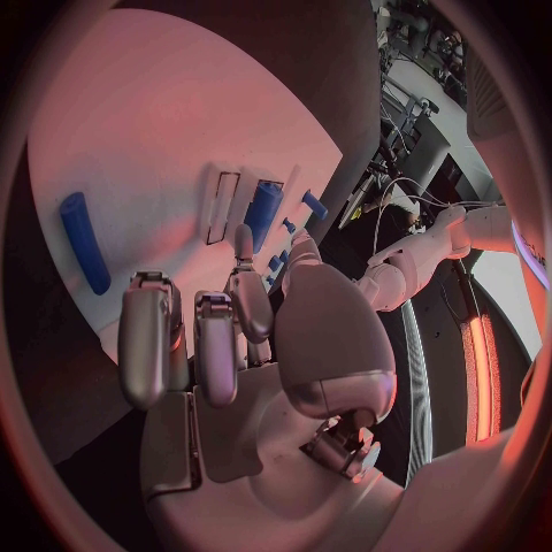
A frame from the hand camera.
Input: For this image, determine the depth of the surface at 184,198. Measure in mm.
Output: Approximately 94 millimeters.
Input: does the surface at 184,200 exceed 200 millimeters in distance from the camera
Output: no
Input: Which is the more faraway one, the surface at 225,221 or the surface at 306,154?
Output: The surface at 306,154 is further.
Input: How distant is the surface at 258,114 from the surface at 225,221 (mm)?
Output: That's roughly 74 millimeters.
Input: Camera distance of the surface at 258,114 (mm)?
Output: It's 91 millimeters away.
